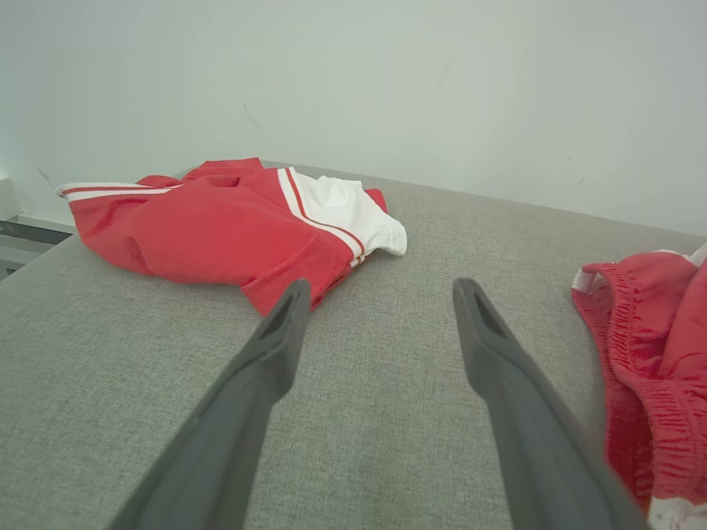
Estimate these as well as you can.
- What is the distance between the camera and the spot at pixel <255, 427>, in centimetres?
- About 7.2 centimetres
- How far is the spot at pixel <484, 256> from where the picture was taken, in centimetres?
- About 30.4 centimetres
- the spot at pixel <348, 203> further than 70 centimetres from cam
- No
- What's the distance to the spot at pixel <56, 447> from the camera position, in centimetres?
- About 16.6 centimetres
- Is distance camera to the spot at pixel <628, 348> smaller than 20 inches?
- Yes
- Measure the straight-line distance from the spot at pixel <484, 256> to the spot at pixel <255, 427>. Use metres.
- About 0.271 metres
